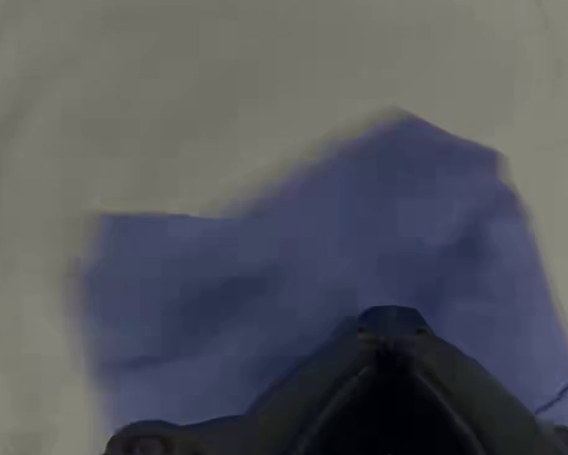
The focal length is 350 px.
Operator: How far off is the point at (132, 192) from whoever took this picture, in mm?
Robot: 193 millimeters
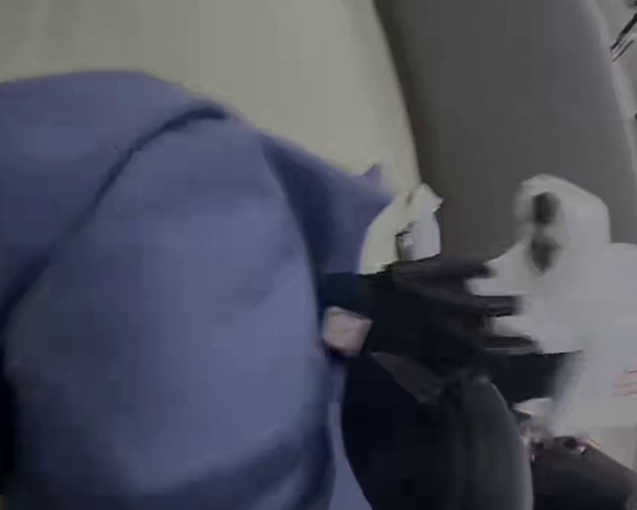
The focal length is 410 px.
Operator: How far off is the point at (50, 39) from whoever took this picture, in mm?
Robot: 105 millimeters
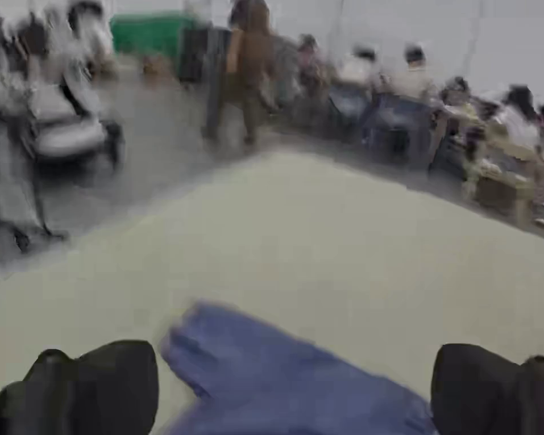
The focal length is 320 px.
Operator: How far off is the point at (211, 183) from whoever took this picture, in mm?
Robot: 1088 millimeters
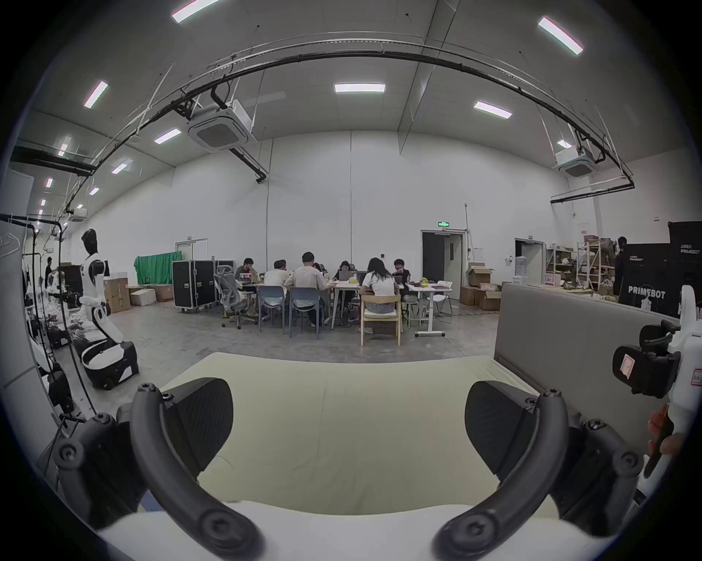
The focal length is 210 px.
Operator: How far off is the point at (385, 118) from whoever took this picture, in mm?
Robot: 4871 millimeters
